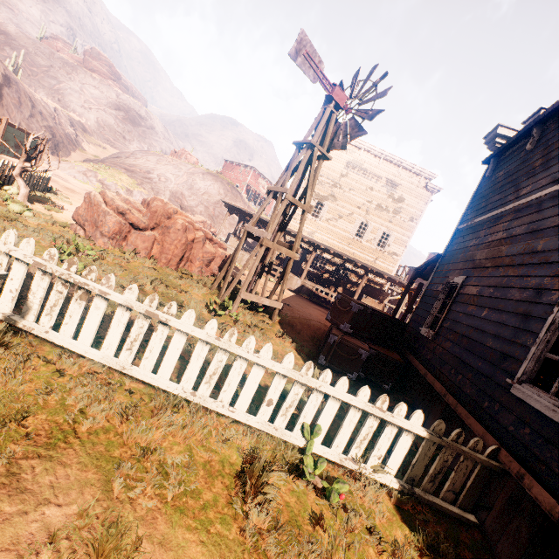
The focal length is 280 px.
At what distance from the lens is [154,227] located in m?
9.48

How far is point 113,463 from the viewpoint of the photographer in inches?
90.4

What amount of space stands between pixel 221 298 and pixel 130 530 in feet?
22.7

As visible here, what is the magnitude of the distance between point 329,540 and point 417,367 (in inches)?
196

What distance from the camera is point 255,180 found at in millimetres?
54344

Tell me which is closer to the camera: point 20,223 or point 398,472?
point 398,472

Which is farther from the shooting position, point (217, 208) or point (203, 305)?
point (217, 208)

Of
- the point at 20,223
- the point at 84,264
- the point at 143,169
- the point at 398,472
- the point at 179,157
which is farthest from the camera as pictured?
the point at 179,157

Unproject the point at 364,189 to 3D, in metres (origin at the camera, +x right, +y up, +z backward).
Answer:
(6.98, 7.34, -22.92)

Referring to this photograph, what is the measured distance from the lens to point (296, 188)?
8672 mm

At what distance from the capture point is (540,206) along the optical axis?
5.02m

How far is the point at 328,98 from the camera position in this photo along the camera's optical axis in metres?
8.35

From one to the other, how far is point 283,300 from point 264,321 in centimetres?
560

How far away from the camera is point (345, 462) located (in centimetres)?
334

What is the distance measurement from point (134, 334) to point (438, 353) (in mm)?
6042

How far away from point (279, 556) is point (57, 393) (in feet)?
8.01

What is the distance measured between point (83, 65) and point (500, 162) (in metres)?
83.9

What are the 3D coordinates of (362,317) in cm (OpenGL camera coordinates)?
(222, -102, -750)

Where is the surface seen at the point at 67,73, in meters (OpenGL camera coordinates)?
(-42.01, 40.80, -55.44)

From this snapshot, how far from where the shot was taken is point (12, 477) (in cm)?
188

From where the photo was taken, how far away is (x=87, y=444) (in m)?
2.36

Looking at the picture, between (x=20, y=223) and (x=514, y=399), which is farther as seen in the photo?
(x=20, y=223)

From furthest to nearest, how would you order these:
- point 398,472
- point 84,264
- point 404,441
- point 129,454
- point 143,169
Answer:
point 143,169 > point 84,264 > point 398,472 > point 404,441 > point 129,454
